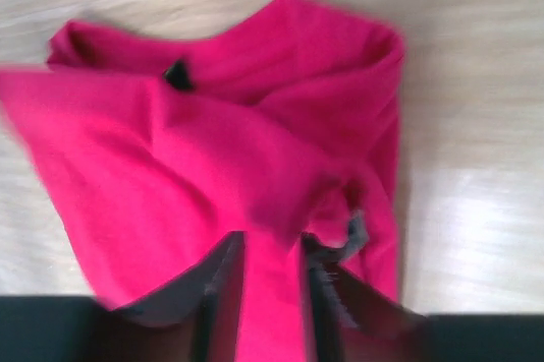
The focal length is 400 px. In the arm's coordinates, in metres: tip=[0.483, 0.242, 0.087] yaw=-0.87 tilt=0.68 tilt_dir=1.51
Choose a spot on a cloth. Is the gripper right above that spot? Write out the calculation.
Cloth: pixel (279, 144)
Spot straight below the gripper: (309, 207)
Error right in the image: about -0.018 m
Error up in the image: about 0.024 m
Image right, in the arm's axes = (cos(yaw), sin(yaw)) = (cos(-0.87), sin(-0.87)) = (0.645, -0.764)
Image up, in the arm's axes = (-sin(yaw), cos(yaw)) = (0.764, 0.645)
Move = error right * image right + error up * image up = -0.018 * (0.645, -0.764) + 0.024 * (0.764, 0.645) = (0.007, 0.029) m
New position = tip + move = (0.483, 0.242) + (0.007, 0.029) = (0.490, 0.271) m
Distance to move = sqrt(0.007^2 + 0.029^2) = 0.030 m
Lined up (within 0.02 m)? 0.030 >= 0.02, so no
